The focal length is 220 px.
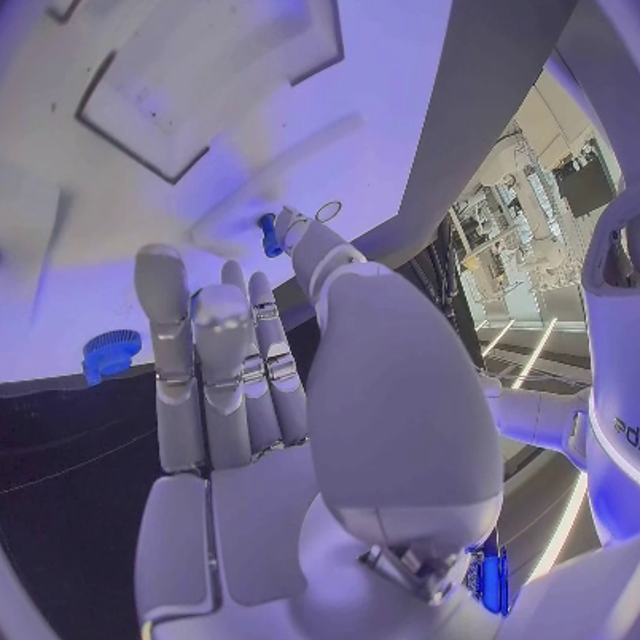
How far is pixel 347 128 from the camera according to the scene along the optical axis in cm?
9.6

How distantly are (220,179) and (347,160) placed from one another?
78 mm

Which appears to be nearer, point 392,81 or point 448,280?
point 392,81

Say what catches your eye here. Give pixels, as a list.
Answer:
- small blue peg (273, 231)
- blue gear (112, 352)

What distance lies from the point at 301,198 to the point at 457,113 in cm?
13.3

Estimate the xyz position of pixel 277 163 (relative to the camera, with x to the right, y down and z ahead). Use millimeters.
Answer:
(-22, -64, 97)

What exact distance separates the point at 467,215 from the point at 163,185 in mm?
3659

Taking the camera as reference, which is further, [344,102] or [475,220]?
[475,220]

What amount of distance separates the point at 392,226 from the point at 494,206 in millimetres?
3491

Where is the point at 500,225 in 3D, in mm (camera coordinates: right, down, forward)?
(2701, -1127, 2409)

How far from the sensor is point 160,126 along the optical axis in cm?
4.1

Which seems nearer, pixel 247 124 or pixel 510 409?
pixel 247 124

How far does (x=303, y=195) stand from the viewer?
13.0cm

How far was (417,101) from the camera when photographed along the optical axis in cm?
9.4

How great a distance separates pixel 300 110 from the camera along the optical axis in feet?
0.248

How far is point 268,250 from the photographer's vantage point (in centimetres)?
12.3

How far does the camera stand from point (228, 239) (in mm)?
130

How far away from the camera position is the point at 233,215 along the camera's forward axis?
0.114 m
